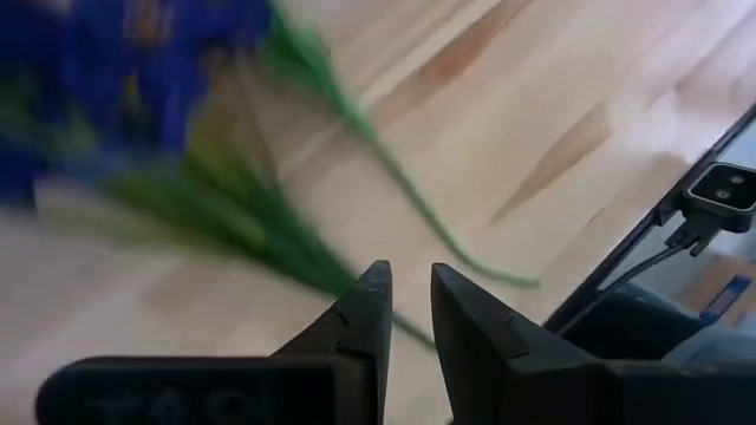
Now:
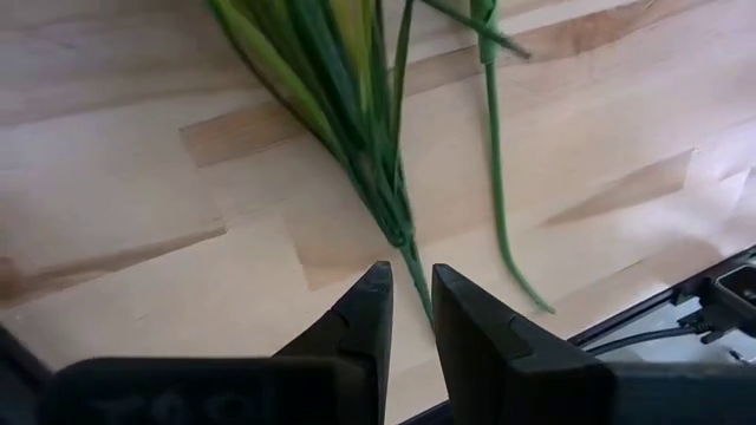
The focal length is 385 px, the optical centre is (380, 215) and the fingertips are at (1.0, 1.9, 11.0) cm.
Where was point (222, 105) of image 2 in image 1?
[163, 264]
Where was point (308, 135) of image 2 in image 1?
[239, 255]
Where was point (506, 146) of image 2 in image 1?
[421, 181]
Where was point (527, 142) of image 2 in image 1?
[439, 168]
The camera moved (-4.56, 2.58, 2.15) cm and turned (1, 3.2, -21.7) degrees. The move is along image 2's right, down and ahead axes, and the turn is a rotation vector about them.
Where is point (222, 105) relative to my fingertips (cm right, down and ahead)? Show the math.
In image 1: (163, 264)
Lens distortion: small
With the camera's turn undone = (163, 264) rotated by (-1, -3.2, 21.7) degrees = (130, 182)
Shift in x = 130 - 222 = -92 px
Pixels from centre = 130 - 380 = -250 px
Depth = (focal length · move right - pixels from centre · move ahead) / shift = (385 · (-4.56) - (-250) · 2.15) / (-92) = (-1755.6 - (-537.5)) / (-92) = -1218.1 / (-92) = 13.2 cm
Right of the camera = (x - centre x) · depth / focal length = (222 - 380) · 13.2 / 385 = -5.4 cm
Down from the camera = (y - centre y) · depth / focal length = (105 - 215) · 13.2 / 385 = -3.8 cm
From the fingertips = (right, down, depth) - fingertips = (-5.4, -3.8, 13.2) - (1.0, 1.9, 11.0) = (-6.4, -5.7, 2.2) cm
If I closed now, would that point be between the fingertips? no
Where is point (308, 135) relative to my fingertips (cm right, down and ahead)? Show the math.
In image 1: (239, 255)
Lens distortion: small
With the camera's turn undone = (239, 255) rotated by (-1, -3.2, 21.7) degrees = (208, 202)
Shift in x = 208 - 308 = -100 px
Pixels from centre = 208 - 380 = -172 px
Depth = (focal length · move right - pixels from centre · move ahead) / shift = (385 · (-4.56) - (-172) · 2.15) / (-100) = (-1755.6 - (-369.8)) / (-100) = -1385.8 / (-100) = 13.9 cm
Right of the camera = (x - centre x) · depth / focal length = (308 - 380) · 13.9 / 385 = -2.6 cm
Down from the camera = (y - centre y) · depth / focal length = (135 - 215) · 13.9 / 385 = -2.9 cm
From the fingertips = (right, down, depth) - fingertips = (-2.6, -2.9, 13.9) - (1.0, 1.9, 11.0) = (-3.6, -4.8, 2.9) cm
If I closed now, would that point be between the fingertips? no
